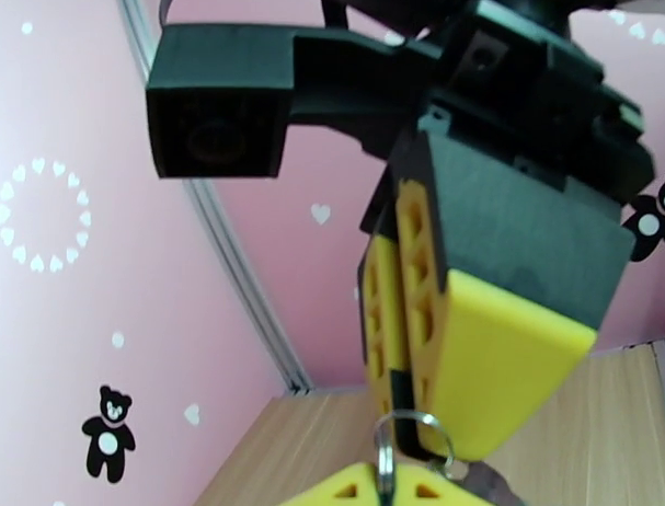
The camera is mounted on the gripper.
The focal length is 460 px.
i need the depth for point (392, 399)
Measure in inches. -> Depth: 4.4 inches.
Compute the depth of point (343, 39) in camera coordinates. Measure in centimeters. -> Estimated at 12.3 centimeters.
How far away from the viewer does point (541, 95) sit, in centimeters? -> Depth: 10.0 centimeters.
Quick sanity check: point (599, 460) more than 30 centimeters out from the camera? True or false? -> True.
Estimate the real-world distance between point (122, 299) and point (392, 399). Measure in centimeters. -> 68.4 centimeters or so.
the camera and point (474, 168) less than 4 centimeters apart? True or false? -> False.
